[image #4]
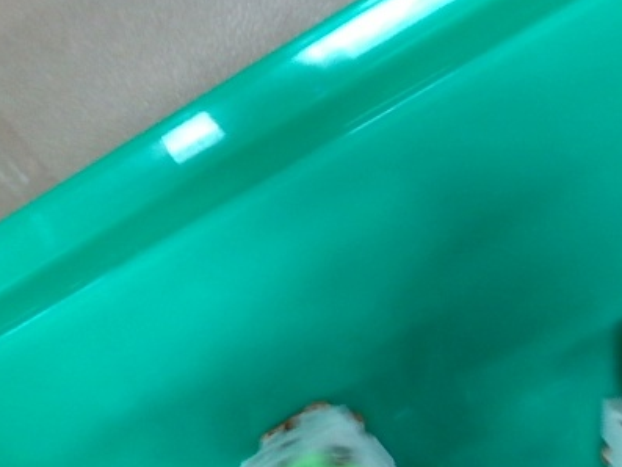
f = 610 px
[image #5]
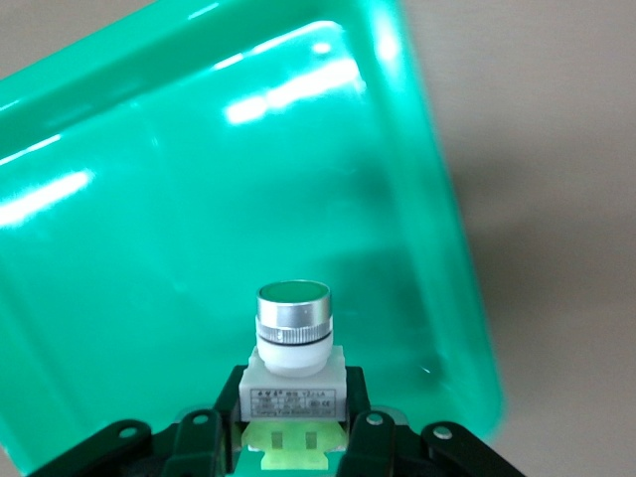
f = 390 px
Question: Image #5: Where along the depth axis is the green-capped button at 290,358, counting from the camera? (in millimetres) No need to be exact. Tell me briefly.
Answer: Around 131 mm.

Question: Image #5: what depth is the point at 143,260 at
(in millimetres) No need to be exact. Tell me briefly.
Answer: Close to 241 mm.

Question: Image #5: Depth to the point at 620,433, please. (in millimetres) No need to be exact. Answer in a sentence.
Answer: Its depth is about 229 mm.

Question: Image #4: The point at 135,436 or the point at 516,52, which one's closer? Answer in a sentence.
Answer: That would be the point at 516,52.

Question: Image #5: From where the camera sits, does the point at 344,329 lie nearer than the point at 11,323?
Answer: yes

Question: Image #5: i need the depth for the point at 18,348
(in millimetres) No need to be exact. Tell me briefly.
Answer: Estimated at 273 mm.

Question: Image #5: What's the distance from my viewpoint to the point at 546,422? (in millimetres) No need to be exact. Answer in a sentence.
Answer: The camera is 235 mm from the point at 546,422.

